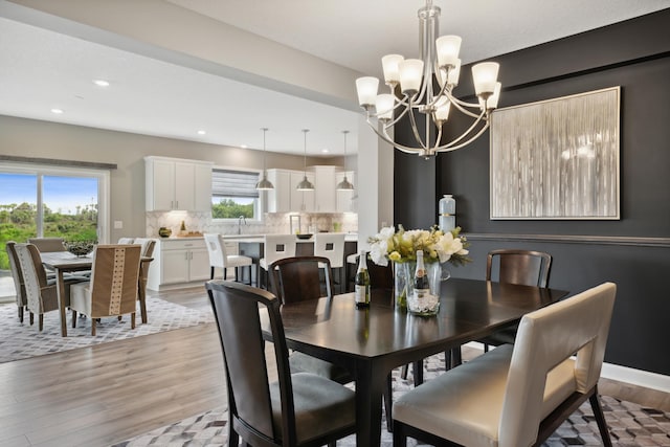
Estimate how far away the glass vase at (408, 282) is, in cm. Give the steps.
Edges: (394, 277), (449, 277)
True size ≈ 24.6 cm
Size in pixels = 449 − 394 = 55 px
Focal length ≈ 430 px
Depth = focal length × true size ÷ size in pixels = 430 × 24.6 ÷ 55 = 192.3 cm
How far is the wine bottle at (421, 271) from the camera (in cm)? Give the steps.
Edges: (416, 251), (424, 297)
True size ≈ 20.1 cm
Size in pixels = √((424 − 416)² + (297 − 251)²) = 47 px
Depth = focal length × true size ÷ size in pixels = 430 × 20.1 ÷ 47 = 183.9 cm
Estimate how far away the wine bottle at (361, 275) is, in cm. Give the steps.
Edges: (362, 250), (362, 307)
True size ≈ 27.7 cm
Size in pixels = 307 − 250 = 57 px
Depth = focal length × true size ÷ size in pixels = 430 × 27.7 ÷ 57 = 209.0 cm
